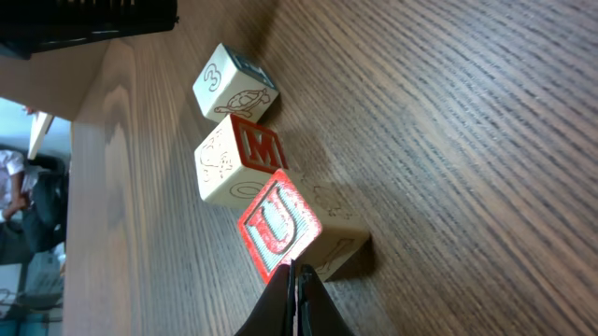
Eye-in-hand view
The approach depth from the fingertips to the red-marked cube at (302, 227) is about 0.7 cm.
The lateral and vertical move bringing the gripper in line with the red-marked cube at (302, 227) is 0.2 cm to the right and 1.4 cm up.
